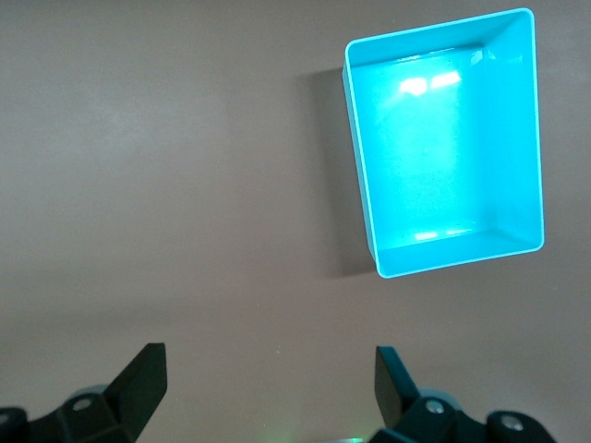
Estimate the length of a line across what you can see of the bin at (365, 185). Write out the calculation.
Real size ≈ 33.0 cm
Edge pixels: (434, 25), (471, 262)
Apparent size = √((471 − 434)² + (262 − 25)²) = 240 px
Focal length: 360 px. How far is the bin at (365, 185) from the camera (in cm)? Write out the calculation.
Distance = focal length × real size ÷ apparent size = 360 × 33.0 ÷ 240 = 49.5 cm
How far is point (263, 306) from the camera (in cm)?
62.8
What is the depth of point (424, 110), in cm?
56.7
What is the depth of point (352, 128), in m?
0.568
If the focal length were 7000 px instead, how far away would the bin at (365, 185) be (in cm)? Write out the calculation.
Distance = focal length × real size ÷ apparent size = 7000 × 33.0 ÷ 240 = 962.5 cm
